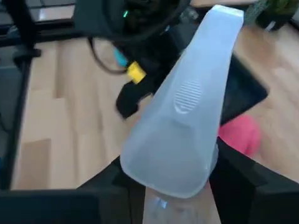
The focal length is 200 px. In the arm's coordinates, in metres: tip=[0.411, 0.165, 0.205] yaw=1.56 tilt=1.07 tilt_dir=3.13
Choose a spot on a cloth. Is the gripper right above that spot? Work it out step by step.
Cloth: pixel (240, 135)
Where the gripper would land: (179, 146)
Offset right in the picture ~ 0.125 m
Offset up in the picture ~ 0.133 m
Picture right, in the arm's axes = (cos(yaw), sin(yaw)) = (cos(1.56), sin(1.56)) = (0.011, 1.000)
Picture up, in the arm's axes = (-sin(yaw), cos(yaw)) = (-1.000, 0.011)
Move = offset right * picture right + offset up * picture up = 0.125 * (0.011, 1.000) + 0.133 * (-1.000, 0.011) = (-0.132, 0.126) m
New position = tip + move = (0.411, 0.165) + (-0.132, 0.126) = (0.279, 0.291) m
Length of the move = sqrt((-0.132)**2 + 0.126**2) = 0.182 m
Lined up (within 0.02 m)? 0.182 >= 0.02, so no
